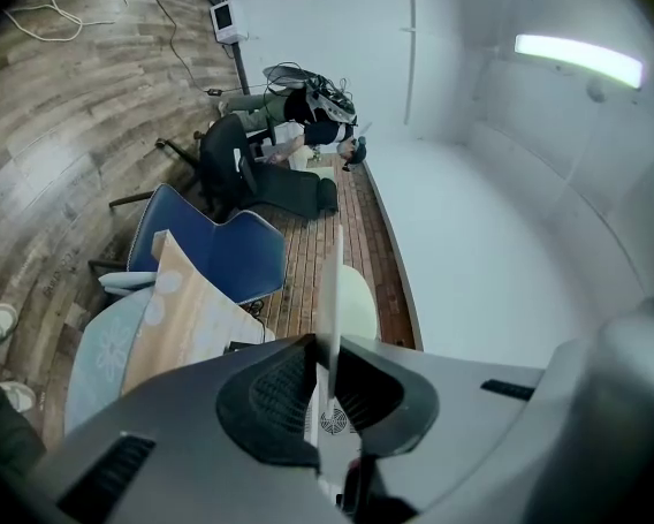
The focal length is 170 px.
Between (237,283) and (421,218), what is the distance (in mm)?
1161

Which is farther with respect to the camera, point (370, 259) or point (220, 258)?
point (370, 259)

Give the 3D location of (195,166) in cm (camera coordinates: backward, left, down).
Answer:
(-98.4, 97.1, -69.6)

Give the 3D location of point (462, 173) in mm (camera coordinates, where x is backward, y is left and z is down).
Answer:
(-1409, -1408, -902)

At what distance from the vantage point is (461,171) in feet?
4.711

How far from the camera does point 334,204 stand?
4.063 feet

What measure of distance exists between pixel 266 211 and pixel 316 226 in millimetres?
507

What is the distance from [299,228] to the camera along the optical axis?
1.275 meters

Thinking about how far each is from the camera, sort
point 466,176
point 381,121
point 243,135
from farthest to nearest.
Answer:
point 381,121 → point 466,176 → point 243,135

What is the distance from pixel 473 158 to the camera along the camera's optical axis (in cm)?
164.1

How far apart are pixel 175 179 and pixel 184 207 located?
0.471 meters

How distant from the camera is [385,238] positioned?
1154mm

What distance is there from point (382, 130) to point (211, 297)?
2646 millimetres

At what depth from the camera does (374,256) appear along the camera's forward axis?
1.079 meters

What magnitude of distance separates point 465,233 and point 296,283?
113.8 centimetres

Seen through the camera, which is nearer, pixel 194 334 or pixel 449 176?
pixel 194 334

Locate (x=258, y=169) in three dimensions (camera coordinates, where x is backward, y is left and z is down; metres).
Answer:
(-1.211, 0.541, -0.726)

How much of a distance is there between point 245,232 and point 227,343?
533mm

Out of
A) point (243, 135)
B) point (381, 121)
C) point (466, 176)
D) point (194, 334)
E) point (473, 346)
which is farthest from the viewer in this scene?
point (381, 121)

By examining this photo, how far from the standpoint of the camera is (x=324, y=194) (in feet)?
4.197

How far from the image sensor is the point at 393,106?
65.42 inches

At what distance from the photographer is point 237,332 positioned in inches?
20.19
